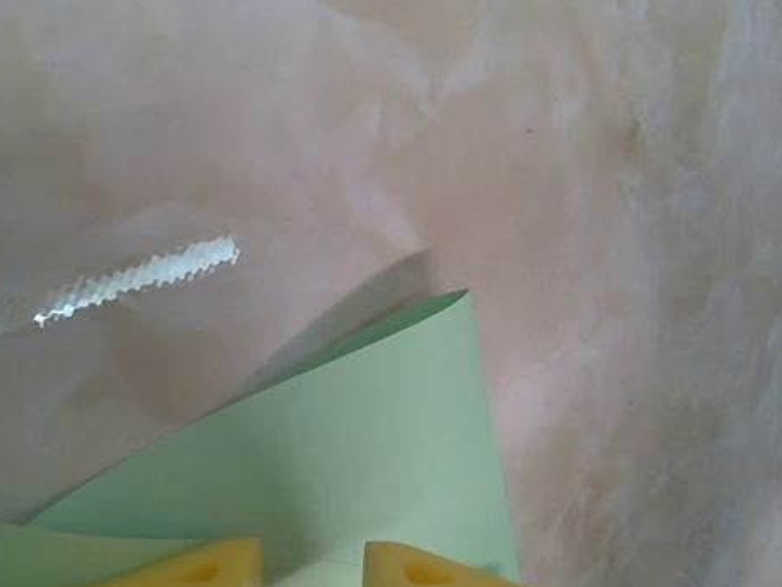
the mint-green paper sheet at pixel column 373, row 444 lateral displacement:
right by 1.0 centimetres
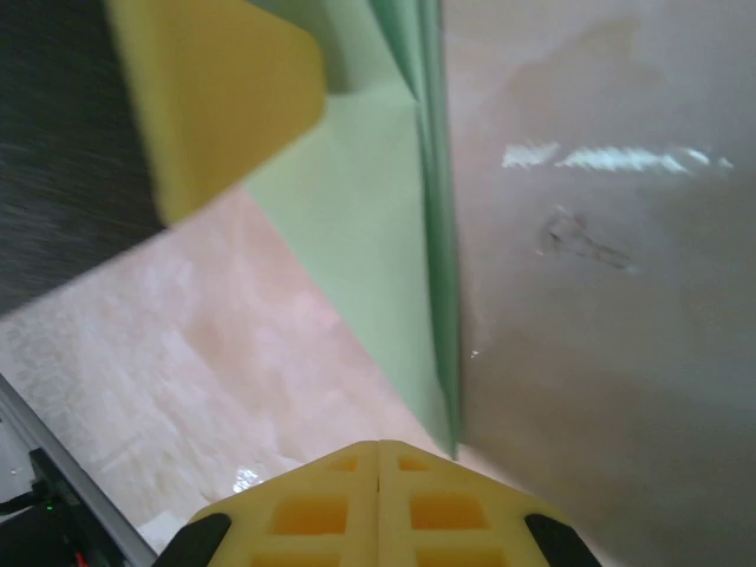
the pale mint-green thin paper sheet at pixel column 339, row 194 lateral displacement:
left by 0.9 centimetres
